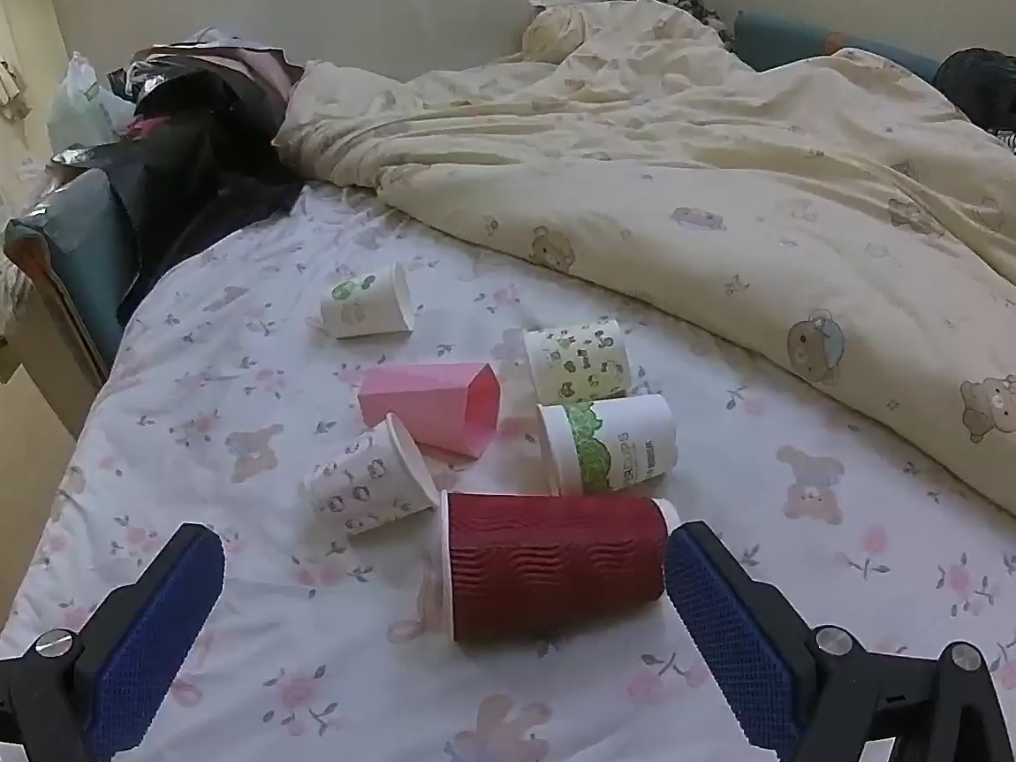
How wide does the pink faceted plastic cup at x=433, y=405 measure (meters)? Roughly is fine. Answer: 0.06
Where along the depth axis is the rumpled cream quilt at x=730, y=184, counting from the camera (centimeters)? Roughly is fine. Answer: 52
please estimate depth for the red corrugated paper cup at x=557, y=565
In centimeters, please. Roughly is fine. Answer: 25
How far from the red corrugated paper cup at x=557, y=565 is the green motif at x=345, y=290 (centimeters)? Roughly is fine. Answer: 35
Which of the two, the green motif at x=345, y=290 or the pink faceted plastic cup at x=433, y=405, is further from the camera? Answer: green motif
